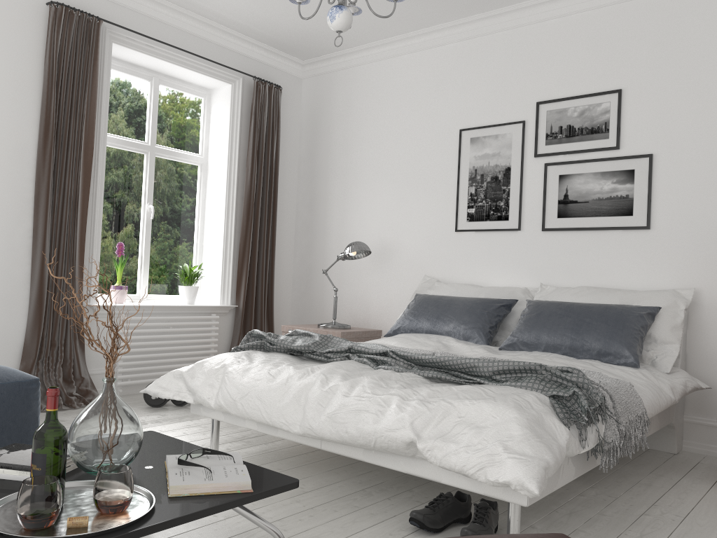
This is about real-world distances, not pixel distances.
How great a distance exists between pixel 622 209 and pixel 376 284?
2099mm

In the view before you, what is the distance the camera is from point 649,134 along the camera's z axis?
4019 mm

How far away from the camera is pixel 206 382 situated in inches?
121

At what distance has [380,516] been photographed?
247cm

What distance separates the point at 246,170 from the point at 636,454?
3.72 meters

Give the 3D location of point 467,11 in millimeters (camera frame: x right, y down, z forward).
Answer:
(828, -1958, 4724)

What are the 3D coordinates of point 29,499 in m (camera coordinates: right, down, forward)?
(-0.75, 0.53, 1.42)

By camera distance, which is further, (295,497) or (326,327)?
(326,327)

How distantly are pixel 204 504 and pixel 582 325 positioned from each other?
2613mm

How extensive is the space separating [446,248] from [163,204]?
7.97ft

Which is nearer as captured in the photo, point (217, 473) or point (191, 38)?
point (217, 473)

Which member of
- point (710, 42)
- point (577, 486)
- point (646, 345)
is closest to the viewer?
point (577, 486)

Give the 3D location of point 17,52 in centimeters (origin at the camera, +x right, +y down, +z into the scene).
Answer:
(-222, -141, 405)

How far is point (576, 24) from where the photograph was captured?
172 inches

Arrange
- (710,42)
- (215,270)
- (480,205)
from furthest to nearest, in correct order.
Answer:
(215,270)
(480,205)
(710,42)

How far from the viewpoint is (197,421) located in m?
3.93

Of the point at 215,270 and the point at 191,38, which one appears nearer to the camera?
the point at 191,38

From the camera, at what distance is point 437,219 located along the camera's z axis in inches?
197

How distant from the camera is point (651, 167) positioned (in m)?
3.99

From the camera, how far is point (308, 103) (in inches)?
236

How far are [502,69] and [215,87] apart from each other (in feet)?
8.29

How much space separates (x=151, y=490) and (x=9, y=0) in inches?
144

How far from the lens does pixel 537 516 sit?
8.37 ft
